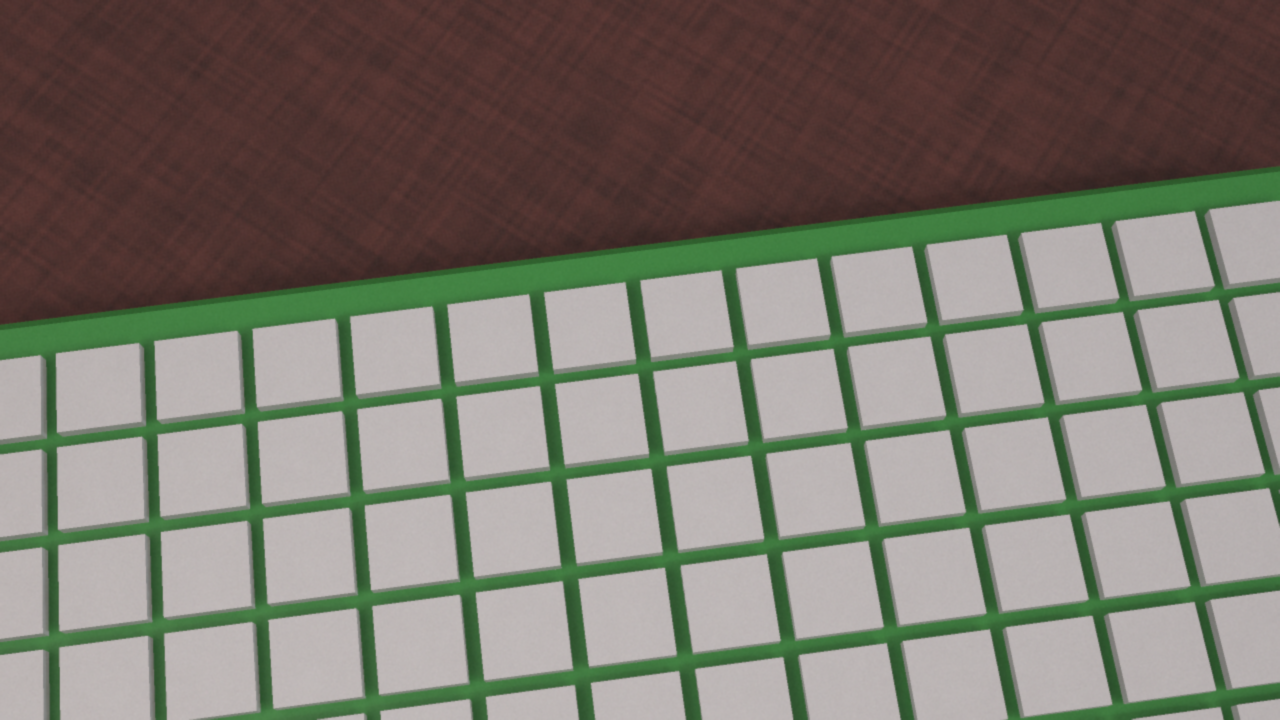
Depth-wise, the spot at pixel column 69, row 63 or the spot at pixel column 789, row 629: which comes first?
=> The closer one is the spot at pixel column 789, row 629.
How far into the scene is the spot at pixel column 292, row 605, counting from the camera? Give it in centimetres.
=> Estimated at 28.9 cm.
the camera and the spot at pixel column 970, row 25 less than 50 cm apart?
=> Yes
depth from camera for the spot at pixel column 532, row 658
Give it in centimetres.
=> I'd say 28.2 cm.
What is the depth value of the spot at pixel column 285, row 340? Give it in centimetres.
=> About 30.2 cm from the camera.
